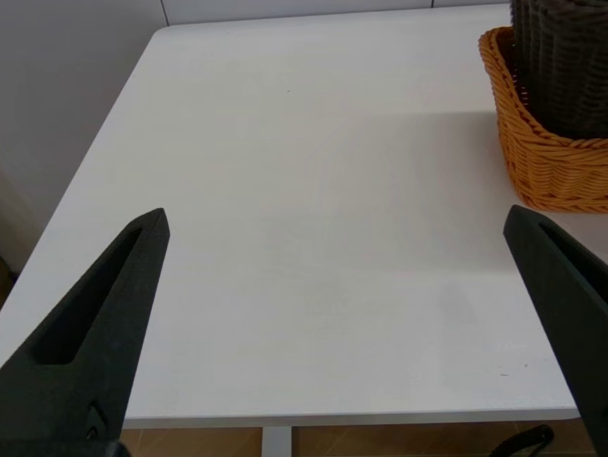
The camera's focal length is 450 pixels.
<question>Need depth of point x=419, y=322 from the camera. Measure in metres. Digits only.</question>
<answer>0.313</answer>
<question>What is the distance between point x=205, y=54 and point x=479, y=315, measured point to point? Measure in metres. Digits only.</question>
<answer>0.501</answer>
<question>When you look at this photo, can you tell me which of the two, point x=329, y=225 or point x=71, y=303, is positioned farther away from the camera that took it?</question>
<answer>point x=329, y=225</answer>
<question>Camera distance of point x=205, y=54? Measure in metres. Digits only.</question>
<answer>0.622</answer>
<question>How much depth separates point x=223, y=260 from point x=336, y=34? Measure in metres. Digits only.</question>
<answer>0.283</answer>
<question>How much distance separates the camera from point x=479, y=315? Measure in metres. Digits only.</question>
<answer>0.315</answer>
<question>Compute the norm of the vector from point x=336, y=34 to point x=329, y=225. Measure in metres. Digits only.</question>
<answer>0.379</answer>
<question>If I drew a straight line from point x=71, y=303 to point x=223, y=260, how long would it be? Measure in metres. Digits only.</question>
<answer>0.280</answer>
